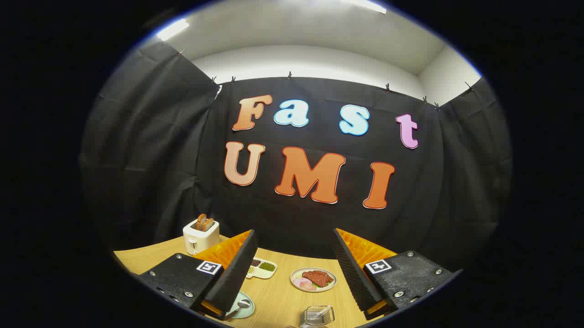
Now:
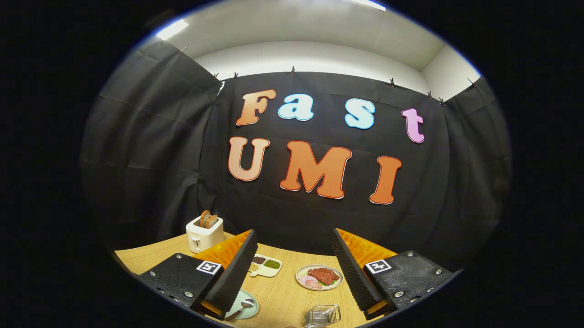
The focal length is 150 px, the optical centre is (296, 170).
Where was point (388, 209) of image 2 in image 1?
[382, 213]
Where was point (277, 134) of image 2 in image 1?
[272, 139]
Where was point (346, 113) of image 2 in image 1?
[341, 119]
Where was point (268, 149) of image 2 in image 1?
[263, 155]
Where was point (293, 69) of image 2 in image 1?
[289, 74]
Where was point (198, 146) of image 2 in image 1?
[195, 149]
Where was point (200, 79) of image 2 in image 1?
[197, 82]
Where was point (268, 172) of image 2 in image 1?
[263, 177]
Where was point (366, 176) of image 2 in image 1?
[359, 182]
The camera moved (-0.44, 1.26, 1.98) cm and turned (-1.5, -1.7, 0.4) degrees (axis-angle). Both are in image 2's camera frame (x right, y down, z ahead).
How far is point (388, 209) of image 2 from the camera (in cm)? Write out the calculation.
Match in image 1: (382, 213)
Lens distortion: too large to triangulate
Estimated depth ≈ 73.5 cm
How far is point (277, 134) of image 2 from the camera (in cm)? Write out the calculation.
Match in image 1: (272, 139)
Lens distortion: too large to triangulate
Estimated depth ≈ 92.8 cm
